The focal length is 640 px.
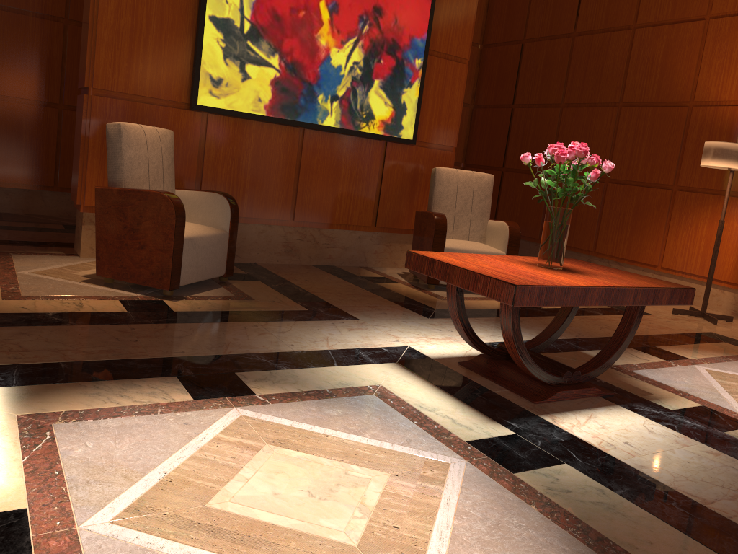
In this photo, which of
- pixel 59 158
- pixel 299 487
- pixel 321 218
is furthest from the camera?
pixel 59 158

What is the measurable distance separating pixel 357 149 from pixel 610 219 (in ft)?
9.96

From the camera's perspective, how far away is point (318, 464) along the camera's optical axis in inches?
75.6

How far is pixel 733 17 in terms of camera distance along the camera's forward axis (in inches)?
227

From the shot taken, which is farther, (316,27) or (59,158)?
(59,158)

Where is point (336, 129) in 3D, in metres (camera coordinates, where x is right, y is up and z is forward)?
(-0.27, 1.00, 5.22)

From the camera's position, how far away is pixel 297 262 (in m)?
5.38

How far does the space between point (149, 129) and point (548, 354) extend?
109 inches

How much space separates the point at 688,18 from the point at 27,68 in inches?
248

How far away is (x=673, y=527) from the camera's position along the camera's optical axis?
1.82m

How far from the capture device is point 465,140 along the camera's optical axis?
8801mm

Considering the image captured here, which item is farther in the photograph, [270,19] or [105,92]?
[270,19]

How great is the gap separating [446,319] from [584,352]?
33.4 inches

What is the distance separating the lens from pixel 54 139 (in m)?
6.19

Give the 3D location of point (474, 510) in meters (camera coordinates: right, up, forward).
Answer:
(0.29, -0.72, 1.77)

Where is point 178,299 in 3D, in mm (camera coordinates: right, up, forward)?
(-1100, -274, 3685)

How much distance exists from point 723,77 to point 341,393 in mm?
5152

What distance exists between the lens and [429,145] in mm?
5836

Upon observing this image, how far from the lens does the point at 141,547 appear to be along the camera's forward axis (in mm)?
1422

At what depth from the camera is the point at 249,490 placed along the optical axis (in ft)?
5.65

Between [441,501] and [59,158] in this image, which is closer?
[441,501]

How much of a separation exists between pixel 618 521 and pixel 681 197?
16.5 ft

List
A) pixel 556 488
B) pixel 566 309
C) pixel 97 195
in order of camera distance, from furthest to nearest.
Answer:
pixel 97 195
pixel 566 309
pixel 556 488
